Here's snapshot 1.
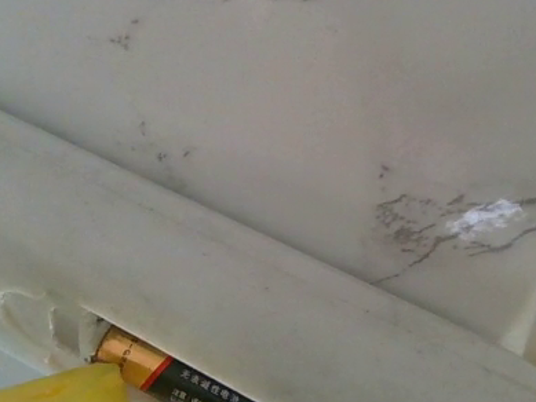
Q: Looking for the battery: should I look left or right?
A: Left
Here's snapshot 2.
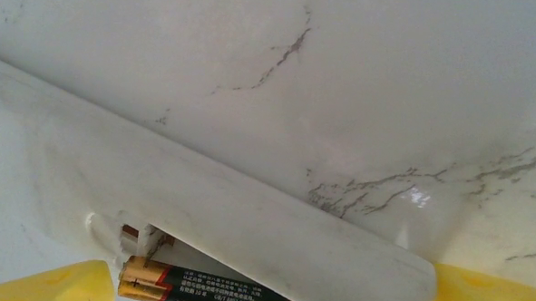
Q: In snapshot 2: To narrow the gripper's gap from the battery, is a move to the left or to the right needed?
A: Left
